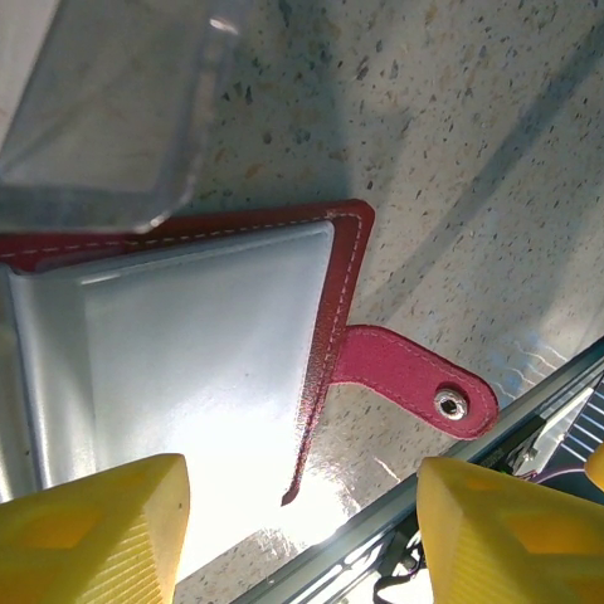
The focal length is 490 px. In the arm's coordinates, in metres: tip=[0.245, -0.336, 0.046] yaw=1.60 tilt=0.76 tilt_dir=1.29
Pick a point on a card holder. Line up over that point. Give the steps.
Card holder: pixel (183, 352)
Spot straight below the gripper: (226, 403)
Error right in the image: about -0.007 m
Error up in the image: about 0.021 m
Image right, in the arm's axes = (cos(yaw), sin(yaw)) = (cos(1.60), sin(1.60)) = (-0.029, 1.000)
Image up, in the arm's axes = (-sin(yaw), cos(yaw)) = (-1.000, -0.029)
Move = error right * image right + error up * image up = -0.007 * (-0.029, 1.000) + 0.021 * (-1.000, -0.029) = (-0.021, -0.008) m
Goal = tip + move = (0.245, -0.336) + (-0.021, -0.008) = (0.224, -0.344) m
Length of the move = sqrt((-0.021)^2 + (-0.008)^2) = 0.022 m
Lined up already (within 0.02 m)? 0.022 >= 0.02, so no
